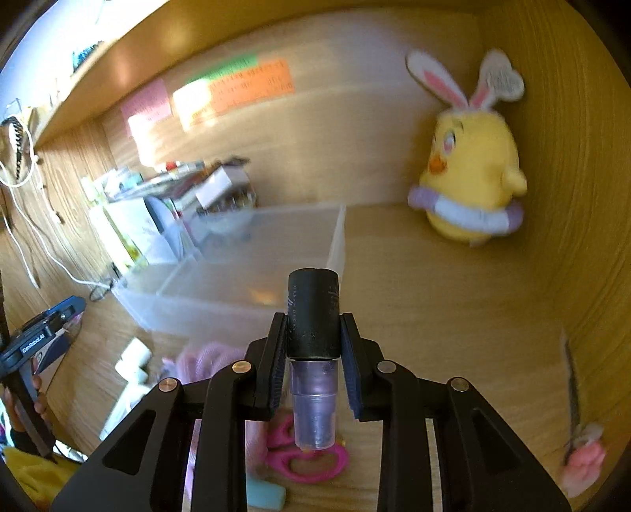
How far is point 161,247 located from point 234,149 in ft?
0.697

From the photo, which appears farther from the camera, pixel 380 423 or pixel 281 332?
pixel 380 423

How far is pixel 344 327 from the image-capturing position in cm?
10.5

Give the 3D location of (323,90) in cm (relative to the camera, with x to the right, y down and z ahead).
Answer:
(1.9, -25.8, 30.0)

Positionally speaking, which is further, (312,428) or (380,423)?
(380,423)

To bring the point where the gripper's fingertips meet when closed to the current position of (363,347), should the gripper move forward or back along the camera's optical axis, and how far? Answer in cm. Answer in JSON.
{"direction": "back", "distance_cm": 4.0}

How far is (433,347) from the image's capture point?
0.187 m

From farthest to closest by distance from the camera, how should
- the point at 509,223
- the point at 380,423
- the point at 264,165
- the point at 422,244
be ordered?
the point at 264,165
the point at 422,244
the point at 509,223
the point at 380,423

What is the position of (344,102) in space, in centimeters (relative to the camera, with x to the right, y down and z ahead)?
(5.0, -24.0, 30.8)

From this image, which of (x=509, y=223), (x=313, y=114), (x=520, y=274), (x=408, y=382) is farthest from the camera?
(x=313, y=114)

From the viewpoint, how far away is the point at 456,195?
0.735 ft

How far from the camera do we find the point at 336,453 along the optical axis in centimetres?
13.4

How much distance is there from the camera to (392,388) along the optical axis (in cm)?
6.5

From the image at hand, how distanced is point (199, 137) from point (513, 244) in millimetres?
544

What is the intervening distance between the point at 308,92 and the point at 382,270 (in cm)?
28.3

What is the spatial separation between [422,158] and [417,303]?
0.246 m

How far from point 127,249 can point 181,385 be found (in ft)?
1.361

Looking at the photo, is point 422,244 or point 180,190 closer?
point 422,244

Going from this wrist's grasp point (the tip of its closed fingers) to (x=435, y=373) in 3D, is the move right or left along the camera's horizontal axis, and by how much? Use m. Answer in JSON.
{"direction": "right", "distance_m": 0.102}

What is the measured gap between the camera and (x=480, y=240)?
24.9 cm

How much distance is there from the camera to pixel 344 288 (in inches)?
10.57

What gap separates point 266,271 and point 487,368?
0.902 ft

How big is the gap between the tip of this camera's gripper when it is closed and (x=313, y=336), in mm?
28

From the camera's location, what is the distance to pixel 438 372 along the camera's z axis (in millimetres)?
167

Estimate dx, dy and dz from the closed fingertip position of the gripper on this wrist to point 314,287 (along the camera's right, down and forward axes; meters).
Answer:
(0.001, -0.025, -0.018)

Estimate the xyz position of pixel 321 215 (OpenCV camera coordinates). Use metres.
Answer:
(0.011, -0.053, 0.275)

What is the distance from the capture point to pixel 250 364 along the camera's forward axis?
0.078 meters
